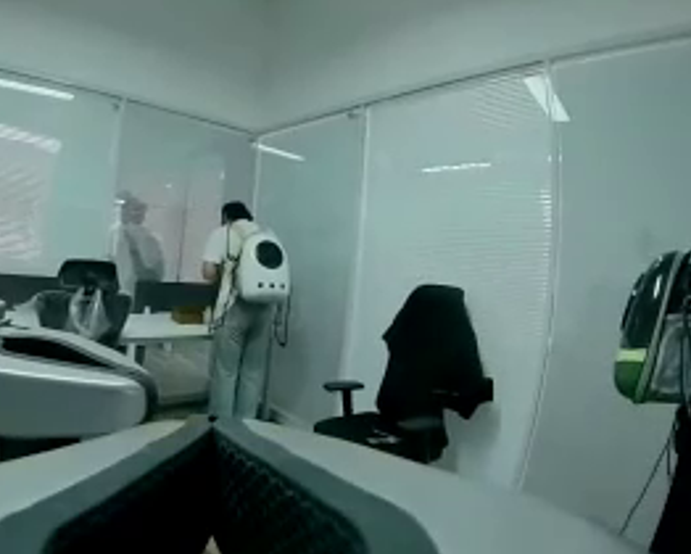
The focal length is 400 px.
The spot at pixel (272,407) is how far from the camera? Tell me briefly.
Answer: The spot at pixel (272,407) sits about 3.08 m away.
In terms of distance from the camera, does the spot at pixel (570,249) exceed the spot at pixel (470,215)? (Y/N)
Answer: N
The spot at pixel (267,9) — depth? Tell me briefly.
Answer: It's roughly 3.09 m from the lens.
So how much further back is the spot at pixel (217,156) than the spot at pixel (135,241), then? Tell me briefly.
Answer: by 0.43 m
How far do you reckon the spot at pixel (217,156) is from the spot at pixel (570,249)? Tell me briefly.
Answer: Straight line: 2.45 m.
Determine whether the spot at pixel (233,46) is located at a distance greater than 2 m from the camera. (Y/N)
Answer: Y
